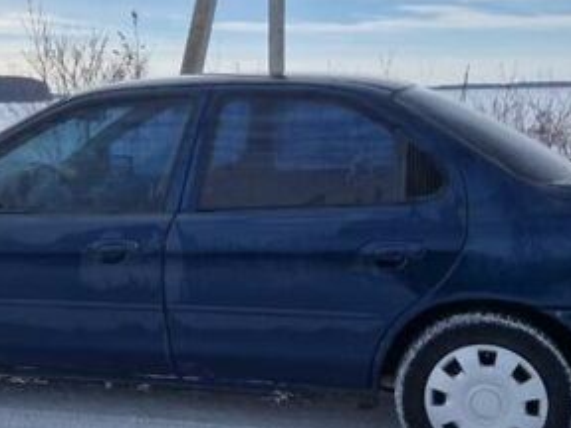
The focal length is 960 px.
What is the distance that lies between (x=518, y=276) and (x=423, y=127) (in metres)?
0.68

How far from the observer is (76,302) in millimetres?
4010

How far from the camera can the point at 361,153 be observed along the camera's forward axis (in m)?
3.87

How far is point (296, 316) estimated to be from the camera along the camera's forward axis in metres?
3.84

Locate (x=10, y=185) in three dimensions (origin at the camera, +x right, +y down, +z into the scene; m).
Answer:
(-1.20, -0.13, 4.13)

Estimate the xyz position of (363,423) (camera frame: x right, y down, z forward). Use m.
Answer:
(0.35, 0.93, 4.32)

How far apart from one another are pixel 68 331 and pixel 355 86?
1592 millimetres

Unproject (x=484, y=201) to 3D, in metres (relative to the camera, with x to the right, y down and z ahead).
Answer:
(0.75, -0.05, 3.70)

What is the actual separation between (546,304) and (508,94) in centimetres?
943

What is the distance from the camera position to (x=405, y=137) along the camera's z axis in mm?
3846

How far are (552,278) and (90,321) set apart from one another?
186 centimetres

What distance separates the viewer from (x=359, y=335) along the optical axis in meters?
3.81

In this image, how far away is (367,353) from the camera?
12.5ft

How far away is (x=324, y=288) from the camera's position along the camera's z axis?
12.5 feet

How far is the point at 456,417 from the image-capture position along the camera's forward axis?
3729 millimetres

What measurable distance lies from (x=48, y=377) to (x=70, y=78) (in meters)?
6.62

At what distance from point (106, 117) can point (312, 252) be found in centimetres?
109

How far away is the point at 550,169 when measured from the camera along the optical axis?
3988 mm
